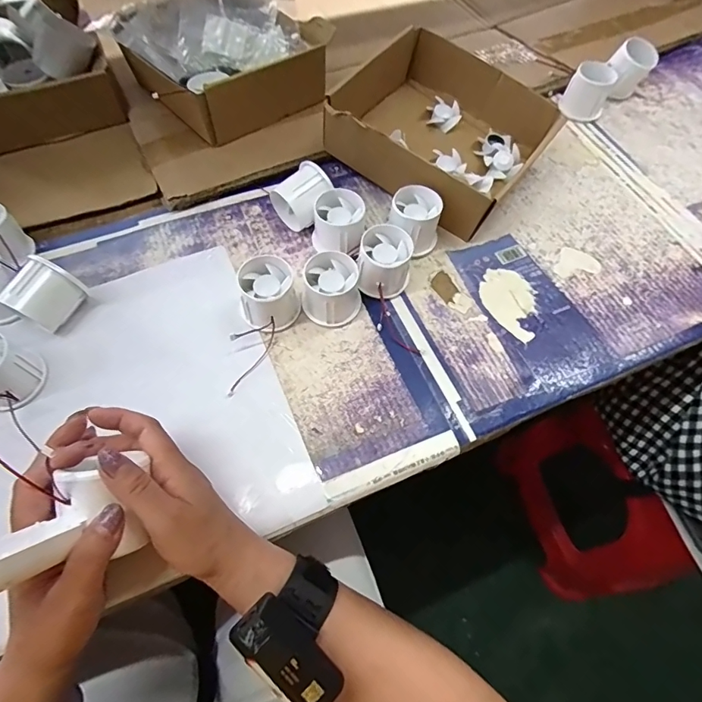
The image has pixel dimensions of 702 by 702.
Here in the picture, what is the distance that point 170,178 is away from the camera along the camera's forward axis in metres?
0.54

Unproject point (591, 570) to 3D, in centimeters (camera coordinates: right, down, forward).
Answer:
(46.8, 42.7, 86.3)

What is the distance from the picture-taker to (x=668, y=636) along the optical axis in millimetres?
919

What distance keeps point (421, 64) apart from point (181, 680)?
0.76m

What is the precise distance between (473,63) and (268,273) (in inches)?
14.83

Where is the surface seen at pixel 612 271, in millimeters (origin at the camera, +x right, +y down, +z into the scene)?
(285, -87, 485)

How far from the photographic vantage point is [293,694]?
253mm

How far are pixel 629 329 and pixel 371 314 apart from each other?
0.26 metres

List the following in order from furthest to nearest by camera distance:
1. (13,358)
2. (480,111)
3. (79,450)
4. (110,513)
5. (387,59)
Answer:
1. (480,111)
2. (387,59)
3. (13,358)
4. (79,450)
5. (110,513)

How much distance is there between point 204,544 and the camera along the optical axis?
284 mm

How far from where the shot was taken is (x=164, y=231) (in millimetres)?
483

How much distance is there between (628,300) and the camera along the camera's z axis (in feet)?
1.53

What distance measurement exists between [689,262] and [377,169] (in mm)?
361

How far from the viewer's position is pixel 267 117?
21.04 inches

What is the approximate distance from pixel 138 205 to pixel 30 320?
0.17 m

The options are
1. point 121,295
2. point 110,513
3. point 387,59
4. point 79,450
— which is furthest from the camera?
point 387,59

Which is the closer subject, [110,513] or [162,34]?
[110,513]

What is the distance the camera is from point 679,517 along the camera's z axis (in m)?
0.60

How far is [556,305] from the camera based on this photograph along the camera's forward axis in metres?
0.46

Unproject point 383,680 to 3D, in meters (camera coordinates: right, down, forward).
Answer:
(0.021, 0.214, 0.288)

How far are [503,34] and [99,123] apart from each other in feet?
2.03

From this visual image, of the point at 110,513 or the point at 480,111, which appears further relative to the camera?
the point at 480,111

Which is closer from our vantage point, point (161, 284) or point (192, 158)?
point (161, 284)
